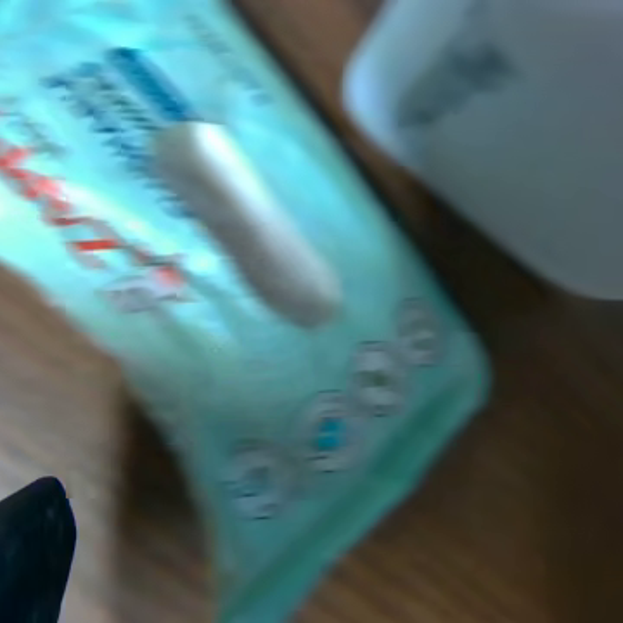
The gap between the jaw tips and the green packet seen at x=187, y=243 is about 6.7 centimeters.
The gap between the jaw tips and the scanner seen at x=620, y=141 is about 8.1 centimeters.
